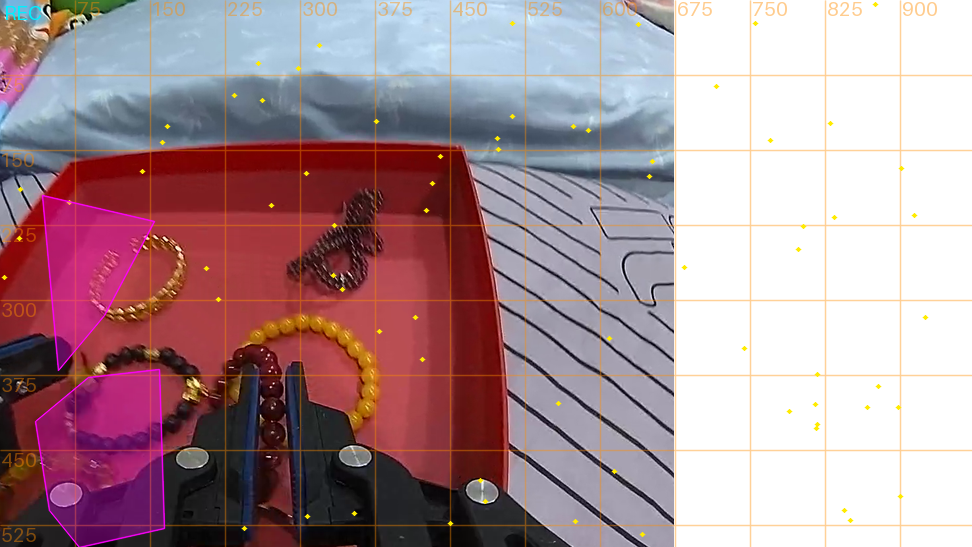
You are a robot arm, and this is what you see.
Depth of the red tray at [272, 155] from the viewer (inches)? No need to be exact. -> 8
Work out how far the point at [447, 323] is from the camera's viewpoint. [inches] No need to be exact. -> 7
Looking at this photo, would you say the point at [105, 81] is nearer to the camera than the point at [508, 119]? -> No
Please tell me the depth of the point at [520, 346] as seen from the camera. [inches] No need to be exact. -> 7
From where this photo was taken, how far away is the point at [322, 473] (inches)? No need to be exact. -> 3
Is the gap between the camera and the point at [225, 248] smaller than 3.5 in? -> No
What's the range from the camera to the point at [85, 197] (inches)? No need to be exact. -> 9
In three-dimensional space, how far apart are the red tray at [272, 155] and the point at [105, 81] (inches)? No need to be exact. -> 11
